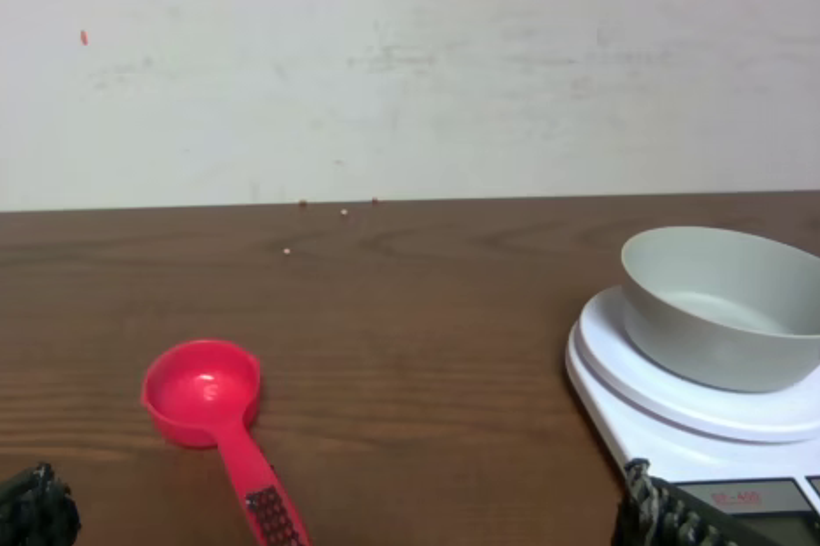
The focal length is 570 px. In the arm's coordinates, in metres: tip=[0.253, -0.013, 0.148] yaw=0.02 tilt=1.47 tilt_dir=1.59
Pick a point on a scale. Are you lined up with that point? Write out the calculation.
Scale: at (787, 455)
Where the gripper would land if it went straight down: below the picture
Error right in the picture: about 0.219 m
Error up in the picture: about 0.136 m
Picture right, in the arm's axes = (cos(yaw), sin(yaw)) = (cos(0.02), sin(0.02)) = (1.000, 0.020)
Picture up, in the arm's axes = (-sin(yaw), cos(yaw)) = (-0.020, 1.000)
Move = error right * picture right + error up * picture up = 0.219 * (1.000, 0.020) + 0.136 * (-0.020, 1.000) = (0.216, 0.140) m
Target = tip + move = (0.253, -0.013) + (0.216, 0.140) = (0.469, 0.127) m
Distance to move = sqrt(0.216^2 + 0.140^2) = 0.257 m
Lined up (within 0.02 m)? 0.257 >= 0.02, so no
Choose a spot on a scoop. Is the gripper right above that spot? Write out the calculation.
Scoop: at (201, 385)
Where the gripper would land if it went straight down: below the picture
Error right in the picture: about -0.090 m
Error up in the picture: about 0.204 m
Picture right, in the arm's axes = (cos(yaw), sin(yaw)) = (cos(0.02), sin(0.02)) = (1.000, 0.020)
Picture up, in the arm's axes = (-sin(yaw), cos(yaw)) = (-0.020, 1.000)
Move = error right * picture right + error up * picture up = -0.090 * (1.000, 0.020) + 0.204 * (-0.020, 1.000) = (-0.094, 0.202) m
Target = tip + move = (0.253, -0.013) + (-0.094, 0.202) = (0.159, 0.189) m
Distance to move = sqrt((-0.094)^2 + 0.202^2) = 0.223 m
Lined up (within 0.02 m)? 0.223 >= 0.02, so no
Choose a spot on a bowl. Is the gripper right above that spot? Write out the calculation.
Bowl: at (743, 308)
Where the gripper would land if it went straight down: below the picture
Error right in the picture: about 0.247 m
Error up in the picture: about 0.236 m
Picture right, in the arm's axes = (cos(yaw), sin(yaw)) = (cos(0.02), sin(0.02)) = (1.000, 0.020)
Picture up, in the arm's axes = (-sin(yaw), cos(yaw)) = (-0.020, 1.000)
Move = error right * picture right + error up * picture up = 0.247 * (1.000, 0.020) + 0.236 * (-0.020, 1.000) = (0.242, 0.241) m
Target = tip + move = (0.253, -0.013) + (0.242, 0.241) = (0.495, 0.228) m
Distance to move = sqrt(0.242^2 + 0.241^2) = 0.342 m
Lined up (within 0.02 m)? 0.342 >= 0.02, so no
